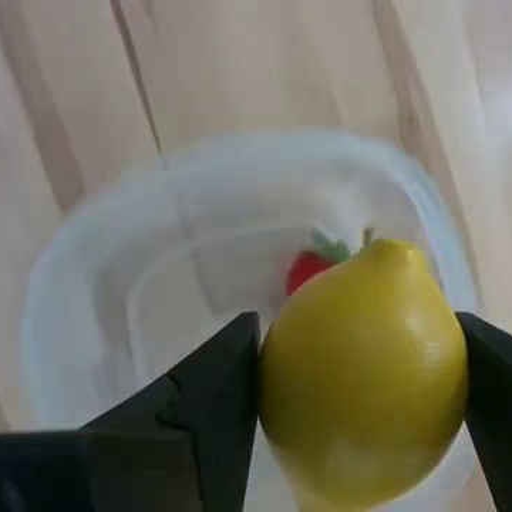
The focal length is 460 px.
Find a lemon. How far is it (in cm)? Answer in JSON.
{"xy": [364, 354], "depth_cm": 8.1}
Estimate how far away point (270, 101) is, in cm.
21.8
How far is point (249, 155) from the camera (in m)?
0.215
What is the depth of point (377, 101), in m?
0.238
